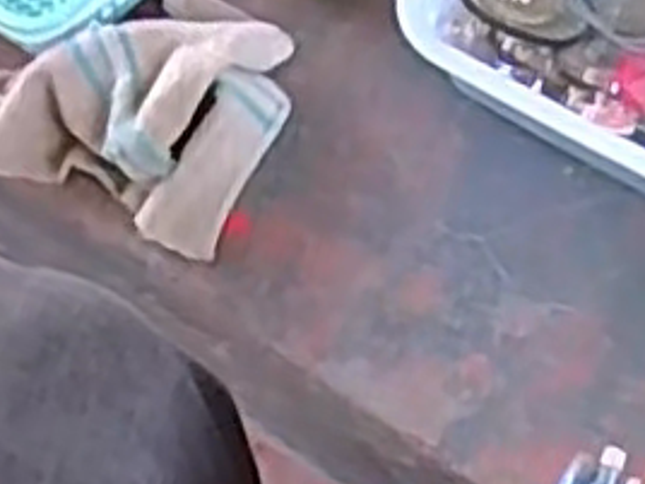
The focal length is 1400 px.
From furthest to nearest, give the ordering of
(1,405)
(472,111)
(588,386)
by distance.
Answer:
(472,111)
(588,386)
(1,405)

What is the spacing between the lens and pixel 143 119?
73.5 centimetres

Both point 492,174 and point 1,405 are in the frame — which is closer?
point 1,405

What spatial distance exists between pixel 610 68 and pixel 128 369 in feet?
1.190

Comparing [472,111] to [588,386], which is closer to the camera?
[588,386]

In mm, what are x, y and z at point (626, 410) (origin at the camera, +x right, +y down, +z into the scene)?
(153, 85, 698)

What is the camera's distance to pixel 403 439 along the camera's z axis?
71.1 centimetres

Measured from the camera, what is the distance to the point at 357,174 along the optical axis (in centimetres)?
77.6

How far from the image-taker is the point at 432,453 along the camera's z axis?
0.702 m

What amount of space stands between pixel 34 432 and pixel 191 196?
13.48 inches

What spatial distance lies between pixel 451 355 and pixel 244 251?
0.422 feet

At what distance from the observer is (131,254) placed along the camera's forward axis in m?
0.765

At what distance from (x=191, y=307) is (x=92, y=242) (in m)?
0.069

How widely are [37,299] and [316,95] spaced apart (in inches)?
15.11

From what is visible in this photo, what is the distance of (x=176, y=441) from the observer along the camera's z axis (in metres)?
0.452

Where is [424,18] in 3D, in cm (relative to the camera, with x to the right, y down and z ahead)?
(5.5, -11.9, 74.7)

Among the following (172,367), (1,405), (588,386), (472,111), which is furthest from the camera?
(472,111)

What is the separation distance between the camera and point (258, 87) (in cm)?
76.3

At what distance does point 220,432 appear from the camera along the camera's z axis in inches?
19.01

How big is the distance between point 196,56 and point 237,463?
31.0cm

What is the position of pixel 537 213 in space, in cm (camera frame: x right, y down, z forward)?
(11.6, -1.6, 75.3)

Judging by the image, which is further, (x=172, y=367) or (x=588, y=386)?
(x=588, y=386)

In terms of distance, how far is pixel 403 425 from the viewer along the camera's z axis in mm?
712
